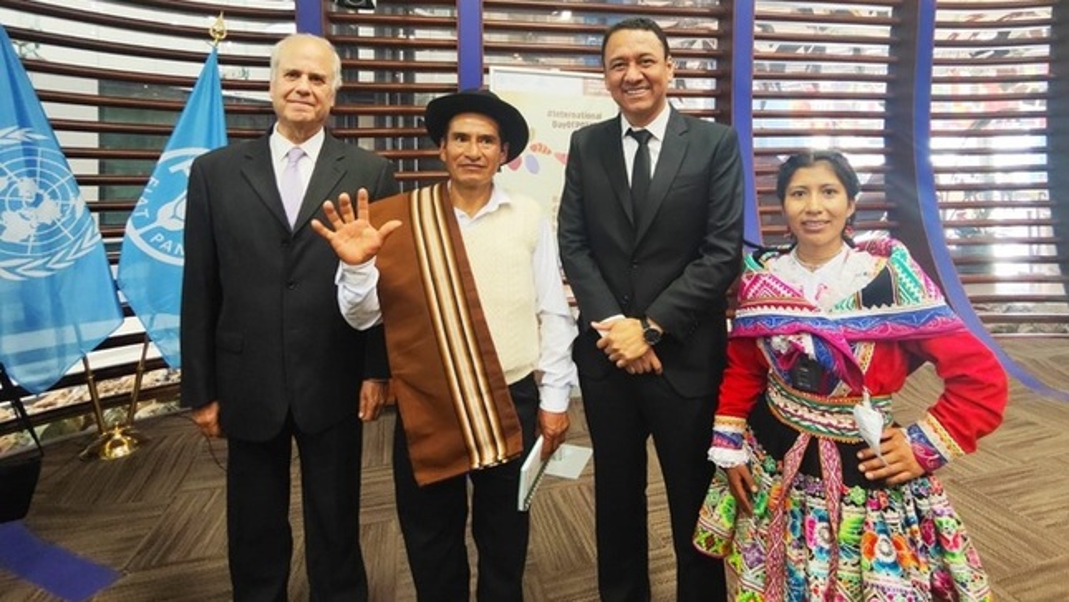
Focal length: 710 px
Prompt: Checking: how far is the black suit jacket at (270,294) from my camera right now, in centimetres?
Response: 202.2

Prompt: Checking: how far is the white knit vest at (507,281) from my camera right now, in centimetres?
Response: 201.0

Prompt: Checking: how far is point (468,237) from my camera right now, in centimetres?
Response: 200.6

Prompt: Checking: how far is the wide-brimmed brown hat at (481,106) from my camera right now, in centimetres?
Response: 196.4

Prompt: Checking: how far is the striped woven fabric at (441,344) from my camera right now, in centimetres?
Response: 191.6

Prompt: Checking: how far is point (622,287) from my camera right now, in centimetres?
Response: 215.3

